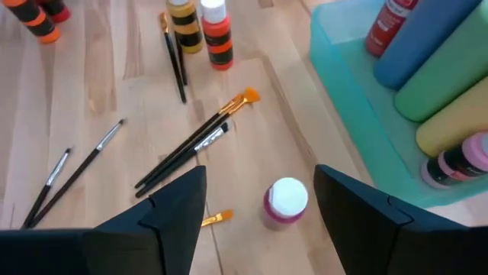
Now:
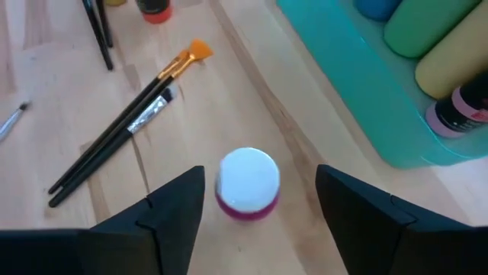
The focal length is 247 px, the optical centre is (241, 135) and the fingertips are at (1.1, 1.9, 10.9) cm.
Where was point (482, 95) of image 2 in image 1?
[457, 161]
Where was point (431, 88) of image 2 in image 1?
[427, 147]
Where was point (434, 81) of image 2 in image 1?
[429, 142]
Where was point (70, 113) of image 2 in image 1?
[153, 131]
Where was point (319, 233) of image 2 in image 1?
[326, 247]
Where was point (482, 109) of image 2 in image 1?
[457, 171]
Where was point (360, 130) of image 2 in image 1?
[367, 173]
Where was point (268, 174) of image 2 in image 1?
[300, 193]
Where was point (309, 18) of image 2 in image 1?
[337, 85]
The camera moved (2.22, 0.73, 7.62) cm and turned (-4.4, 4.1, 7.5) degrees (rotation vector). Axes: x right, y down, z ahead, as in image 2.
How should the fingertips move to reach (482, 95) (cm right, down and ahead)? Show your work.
In image 1: (457, 161)
Lens distortion: small
Without the rotation = (457, 161) rotated by (4.4, -4.1, -7.5) degrees = (428, 115)
Parallax in x = 428 − 482 = -54 px
Pixels from centre = 428 − 241 = 187 px
Depth = (focal length × move right − pixels from centre × move ahead) ÷ parallax = (247 × 2.22 − 187 × 7.62) ÷ (-54) = (548.34 − 1424.94) ÷ (-54) = -876.6 ÷ (-54) = 16.2 cm
Right of the camera ≈ 16.0 cm
Down from the camera ≈ -2.6 cm
Offset = (right, down, depth) − fingertips = (16.0, -2.6, 16.2) − (1.1, 1.9, 10.9) = (14.9, -4.5, 5.3) cm
Would the fingertips close on that exact spot? no
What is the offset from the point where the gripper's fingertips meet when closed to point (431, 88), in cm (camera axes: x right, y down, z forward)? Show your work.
In image 1: (427, 147)
Lens distortion: small
Without the rotation = (427, 147) rotated by (4.4, -4.1, -7.5) degrees = (400, 106)
Parallax in x = 400 − 431 = -31 px
Pixels from centre = 400 − 241 = 159 px
Depth = (focal length × move right − pixels from centre × move ahead) ÷ parallax = (247 × 2.22 − 159 × 7.62) ÷ (-31) = (548.34 − 1211.58) ÷ (-31) = -663.24 ÷ (-31) = 21.4 cm
Right of the camera ≈ 16.7 cm
Down from the camera ≈ -4.1 cm
Offset = (right, down, depth) − fingertips = (16.7, -4.1, 21.4) − (1.1, 1.9, 10.9) = (15.6, -6.0, 10.5) cm
Would the fingertips close on that exact spot? no
